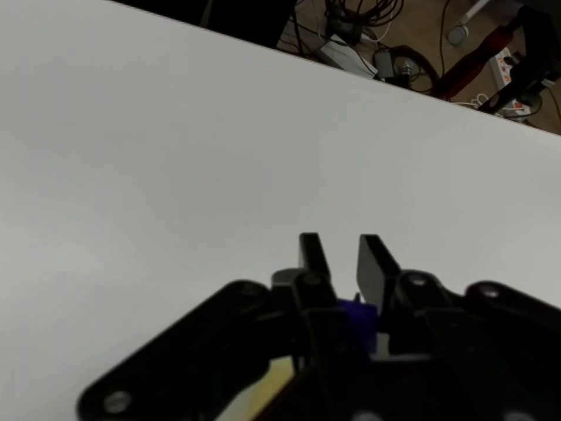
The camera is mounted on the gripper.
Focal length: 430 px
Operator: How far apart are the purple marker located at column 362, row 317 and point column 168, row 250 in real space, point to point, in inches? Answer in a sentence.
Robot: Between the purple marker located at column 362, row 317 and point column 168, row 250, the distance is 5.1 in.
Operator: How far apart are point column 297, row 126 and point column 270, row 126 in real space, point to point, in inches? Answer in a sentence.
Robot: Between point column 297, row 126 and point column 270, row 126, the distance is 0.8 in.
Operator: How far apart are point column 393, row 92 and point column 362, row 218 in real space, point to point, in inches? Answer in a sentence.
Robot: Between point column 393, row 92 and point column 362, row 218, the distance is 4.7 in.
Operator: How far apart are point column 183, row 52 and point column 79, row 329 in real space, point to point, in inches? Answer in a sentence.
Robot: Between point column 183, row 52 and point column 79, row 329, the distance is 7.4 in.
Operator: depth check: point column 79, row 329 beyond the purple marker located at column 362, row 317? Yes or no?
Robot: yes
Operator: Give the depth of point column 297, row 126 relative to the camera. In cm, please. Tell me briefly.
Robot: The depth of point column 297, row 126 is 29.8 cm.
